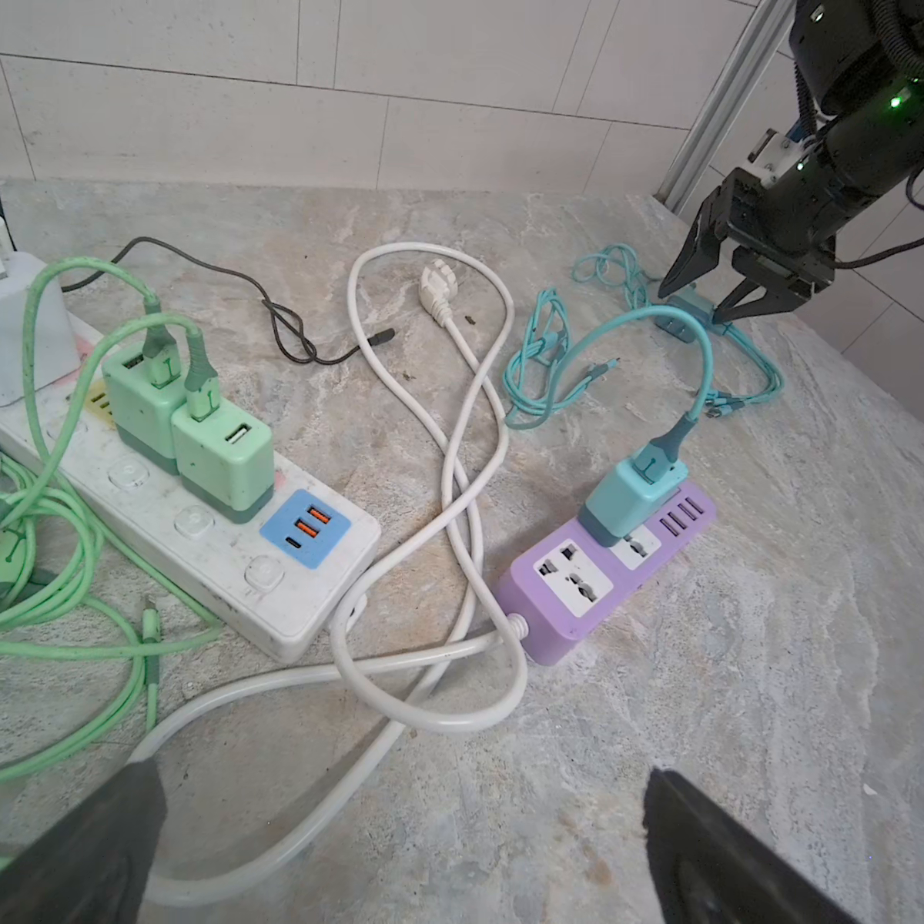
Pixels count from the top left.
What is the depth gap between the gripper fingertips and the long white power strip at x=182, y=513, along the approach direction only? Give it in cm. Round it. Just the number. 16
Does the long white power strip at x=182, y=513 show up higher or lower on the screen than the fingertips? higher
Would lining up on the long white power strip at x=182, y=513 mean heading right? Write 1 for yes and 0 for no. 0
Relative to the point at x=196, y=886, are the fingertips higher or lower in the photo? higher
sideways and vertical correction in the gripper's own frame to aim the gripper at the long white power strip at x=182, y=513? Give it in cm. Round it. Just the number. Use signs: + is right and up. (-10, -3)
